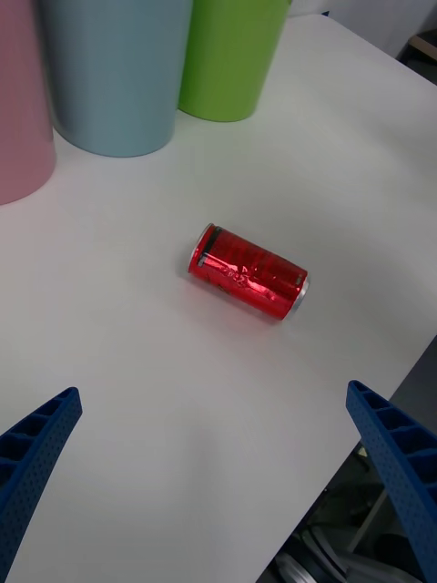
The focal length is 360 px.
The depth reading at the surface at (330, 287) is 15.3 inches.
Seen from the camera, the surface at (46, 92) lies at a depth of 13.4 inches.
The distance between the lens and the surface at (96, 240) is 13.6 inches.
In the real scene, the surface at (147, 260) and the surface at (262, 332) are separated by 5.2 inches, point to point.
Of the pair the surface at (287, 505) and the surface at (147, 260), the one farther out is the surface at (147, 260).
